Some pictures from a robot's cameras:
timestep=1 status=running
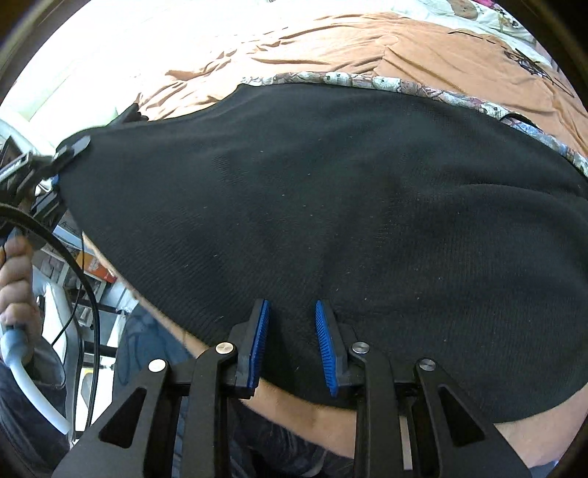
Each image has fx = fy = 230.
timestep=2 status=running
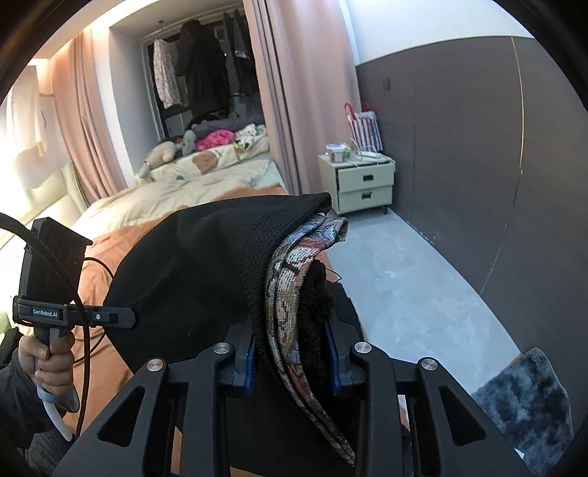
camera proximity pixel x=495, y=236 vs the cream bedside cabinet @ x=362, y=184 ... pixel x=495, y=236
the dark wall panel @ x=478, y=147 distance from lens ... 58.0 centimeters
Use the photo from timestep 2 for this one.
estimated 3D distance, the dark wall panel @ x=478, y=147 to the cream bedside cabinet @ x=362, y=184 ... 70.6 centimeters
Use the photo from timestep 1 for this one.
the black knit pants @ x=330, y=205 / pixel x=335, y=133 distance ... 7.2 centimeters
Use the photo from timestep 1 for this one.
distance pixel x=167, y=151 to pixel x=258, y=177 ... 10.9 centimeters
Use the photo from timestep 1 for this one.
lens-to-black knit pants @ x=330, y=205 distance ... 14.3 centimeters
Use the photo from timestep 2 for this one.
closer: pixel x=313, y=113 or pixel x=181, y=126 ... pixel x=313, y=113
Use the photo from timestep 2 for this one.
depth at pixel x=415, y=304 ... 82.5 centimeters
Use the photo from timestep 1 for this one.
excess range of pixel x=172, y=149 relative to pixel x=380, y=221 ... 6.4 centimeters
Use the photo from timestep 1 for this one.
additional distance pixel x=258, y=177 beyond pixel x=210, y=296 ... 4.1 centimeters
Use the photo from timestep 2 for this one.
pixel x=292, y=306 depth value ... 7.7 centimeters
